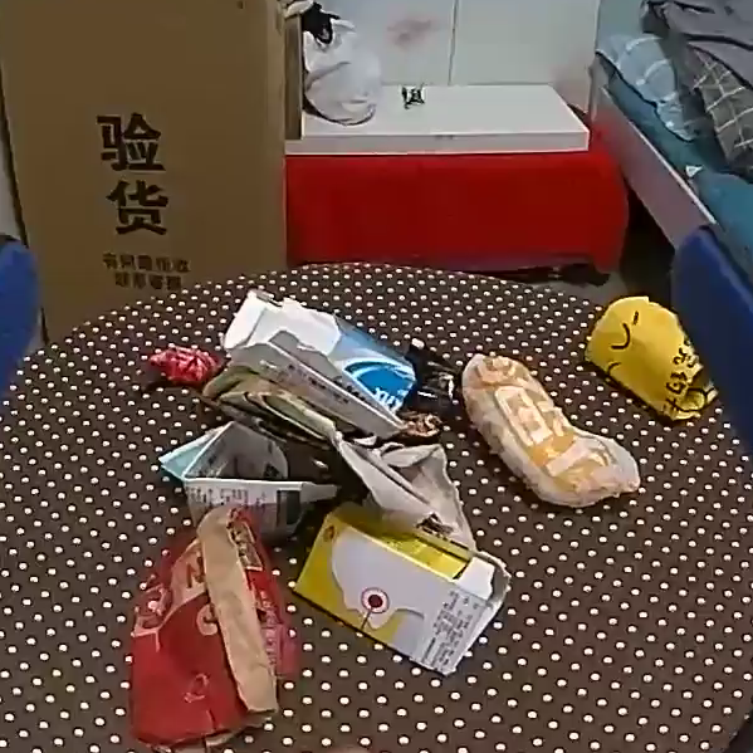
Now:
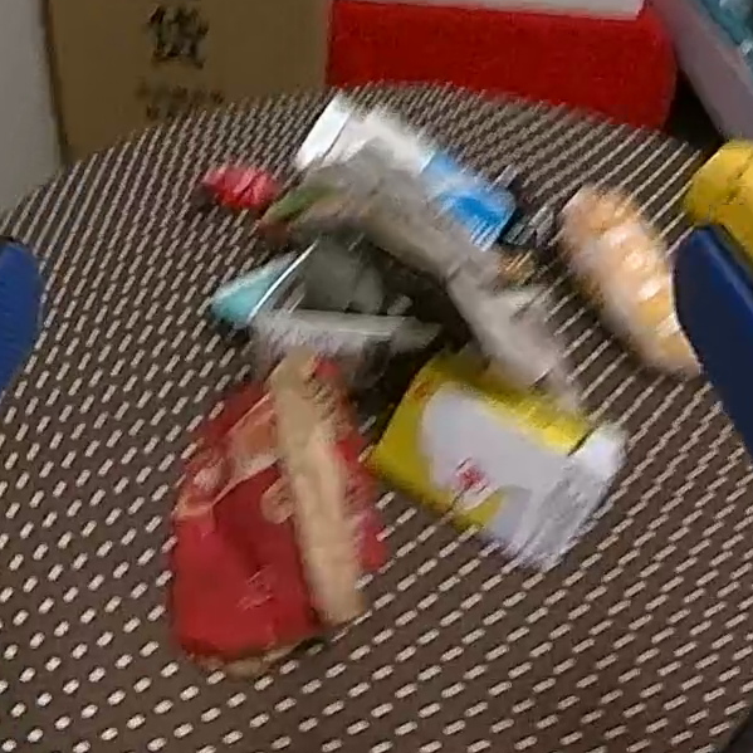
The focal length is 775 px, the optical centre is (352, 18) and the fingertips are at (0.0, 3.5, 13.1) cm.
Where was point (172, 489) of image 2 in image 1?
[131, 615]
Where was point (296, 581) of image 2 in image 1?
[227, 682]
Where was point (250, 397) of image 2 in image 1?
[186, 541]
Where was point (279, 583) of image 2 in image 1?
[214, 684]
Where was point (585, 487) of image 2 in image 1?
[467, 608]
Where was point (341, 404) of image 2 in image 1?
[253, 546]
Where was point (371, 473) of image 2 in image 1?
[296, 598]
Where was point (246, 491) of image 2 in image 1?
[184, 614]
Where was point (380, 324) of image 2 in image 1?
[287, 483]
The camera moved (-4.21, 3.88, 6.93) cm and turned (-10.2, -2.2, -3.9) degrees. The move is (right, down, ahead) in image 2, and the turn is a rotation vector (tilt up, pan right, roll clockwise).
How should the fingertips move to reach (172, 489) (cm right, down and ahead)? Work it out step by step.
Same point in image 1: (131, 615)
Lens distortion: too large to triangulate
Estimated depth ~ 27.7 cm
Right of the camera ~ -7.6 cm
Down from the camera ~ 19.9 cm
Offset = (right, down, depth) - fingertips = (-7.6, 19.9, 27.7) - (0.0, 3.5, 13.1) = (-7.6, 16.4, 14.6) cm
Between the fingers? no
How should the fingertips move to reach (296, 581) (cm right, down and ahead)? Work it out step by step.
Same point in image 1: (227, 682)
Lens distortion: too large to triangulate
Estimated depth ~ 21.0 cm
Right of the camera ~ -1.9 cm
Down from the camera ~ 19.0 cm
Offset = (right, down, depth) - fingertips = (-1.9, 19.0, 21.0) - (0.0, 3.5, 13.1) = (-1.9, 15.5, 7.9) cm
Between the fingers? no
